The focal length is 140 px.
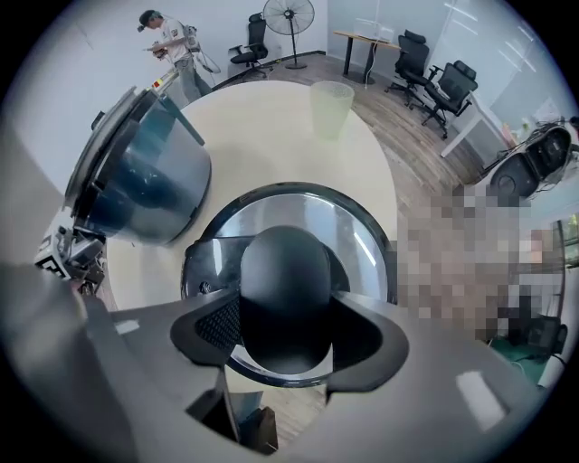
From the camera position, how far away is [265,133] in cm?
28.3

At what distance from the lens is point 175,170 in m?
0.158

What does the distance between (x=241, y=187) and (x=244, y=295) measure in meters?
0.216

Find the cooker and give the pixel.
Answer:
(137,173)

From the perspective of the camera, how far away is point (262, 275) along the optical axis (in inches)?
3.59

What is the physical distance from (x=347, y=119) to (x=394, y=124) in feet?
5.660

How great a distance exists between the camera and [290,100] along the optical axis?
0.310 m

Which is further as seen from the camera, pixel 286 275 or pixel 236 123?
pixel 236 123

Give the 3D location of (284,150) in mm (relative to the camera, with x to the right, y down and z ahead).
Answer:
(-8, -161, 265)

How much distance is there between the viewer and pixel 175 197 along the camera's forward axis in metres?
0.176

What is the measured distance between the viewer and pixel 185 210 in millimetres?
204

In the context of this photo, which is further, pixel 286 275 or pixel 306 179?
pixel 306 179

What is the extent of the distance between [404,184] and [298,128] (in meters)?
1.245

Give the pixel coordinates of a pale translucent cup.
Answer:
(332, 109)

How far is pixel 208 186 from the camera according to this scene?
0.870 feet

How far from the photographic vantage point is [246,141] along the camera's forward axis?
284 mm

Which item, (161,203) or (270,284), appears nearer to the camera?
(270,284)

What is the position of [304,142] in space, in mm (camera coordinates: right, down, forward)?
(35, -183, 265)

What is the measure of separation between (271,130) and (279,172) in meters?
0.128
